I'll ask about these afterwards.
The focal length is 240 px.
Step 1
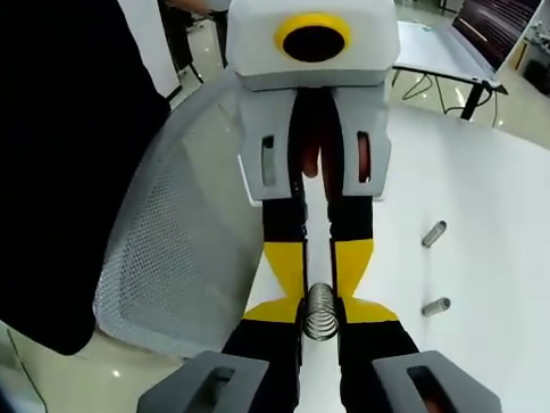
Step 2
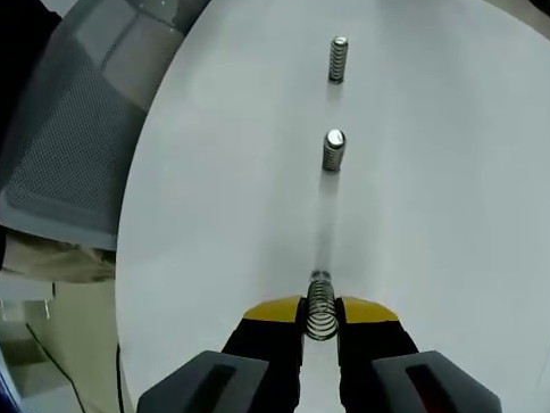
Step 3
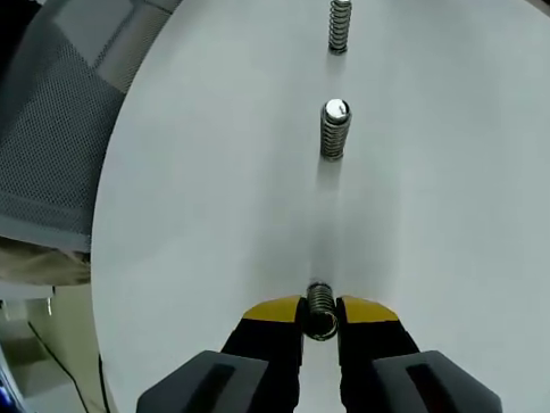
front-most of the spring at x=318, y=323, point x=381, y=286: spring at x=318, y=323
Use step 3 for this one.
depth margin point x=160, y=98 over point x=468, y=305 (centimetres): 7
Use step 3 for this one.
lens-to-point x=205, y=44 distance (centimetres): 20
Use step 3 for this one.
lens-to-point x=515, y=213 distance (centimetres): 12
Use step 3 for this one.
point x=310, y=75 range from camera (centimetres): 17
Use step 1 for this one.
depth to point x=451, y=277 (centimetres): 25
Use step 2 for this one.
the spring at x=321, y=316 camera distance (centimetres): 11
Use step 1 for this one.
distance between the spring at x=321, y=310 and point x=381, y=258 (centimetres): 22
